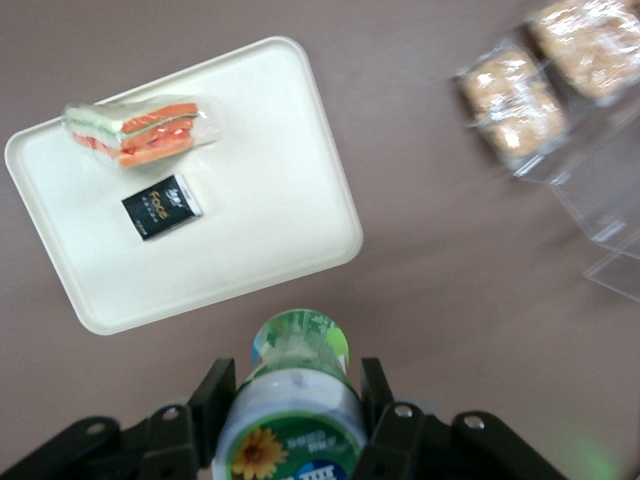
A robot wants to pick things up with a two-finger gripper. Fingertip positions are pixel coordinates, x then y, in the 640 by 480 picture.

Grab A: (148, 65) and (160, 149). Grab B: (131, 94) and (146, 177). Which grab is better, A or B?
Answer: B

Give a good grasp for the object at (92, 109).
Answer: [[114, 95], [136, 177]]

